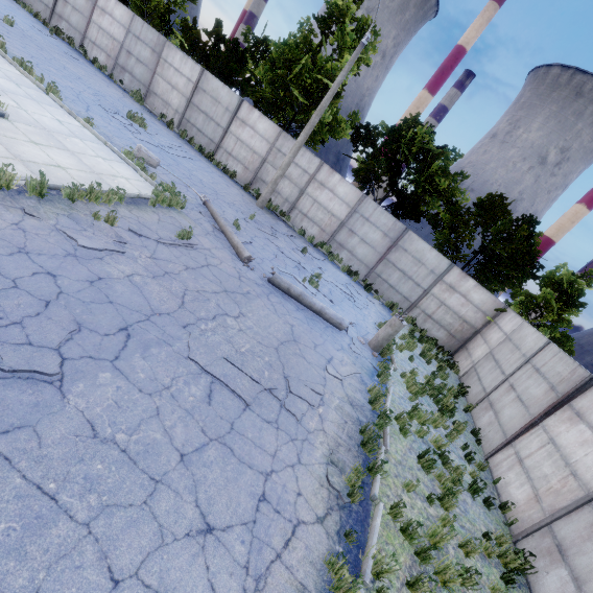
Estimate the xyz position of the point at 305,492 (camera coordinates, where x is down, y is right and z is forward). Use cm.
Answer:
(297, 13, 496)

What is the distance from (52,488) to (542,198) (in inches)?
3628

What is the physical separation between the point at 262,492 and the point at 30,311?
159 inches

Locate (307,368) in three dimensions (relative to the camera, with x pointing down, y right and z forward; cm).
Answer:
(172, 25, 790)

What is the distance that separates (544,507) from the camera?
7.45 meters

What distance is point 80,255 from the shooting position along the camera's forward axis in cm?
606

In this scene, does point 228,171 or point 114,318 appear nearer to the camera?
point 114,318

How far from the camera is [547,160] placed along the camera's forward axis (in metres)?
70.7

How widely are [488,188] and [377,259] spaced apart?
69177 mm

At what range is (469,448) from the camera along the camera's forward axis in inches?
396

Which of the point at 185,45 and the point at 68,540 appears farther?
the point at 185,45

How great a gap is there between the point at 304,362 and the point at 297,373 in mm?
608

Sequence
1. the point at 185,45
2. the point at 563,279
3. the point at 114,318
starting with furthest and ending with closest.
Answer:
the point at 185,45 > the point at 563,279 > the point at 114,318

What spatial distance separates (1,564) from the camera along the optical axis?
2.52 m

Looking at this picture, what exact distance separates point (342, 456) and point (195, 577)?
336cm

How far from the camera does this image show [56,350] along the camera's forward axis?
4275mm

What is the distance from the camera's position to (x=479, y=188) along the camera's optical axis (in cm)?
7423

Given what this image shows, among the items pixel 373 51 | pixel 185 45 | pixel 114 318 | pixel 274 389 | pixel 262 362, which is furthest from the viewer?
pixel 185 45

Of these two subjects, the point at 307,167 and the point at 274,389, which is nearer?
the point at 274,389

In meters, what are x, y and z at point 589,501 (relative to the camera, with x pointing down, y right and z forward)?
(4.15, 5.90, 6.76)

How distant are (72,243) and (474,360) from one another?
16162 millimetres

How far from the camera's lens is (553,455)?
8276 millimetres

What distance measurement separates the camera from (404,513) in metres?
5.96
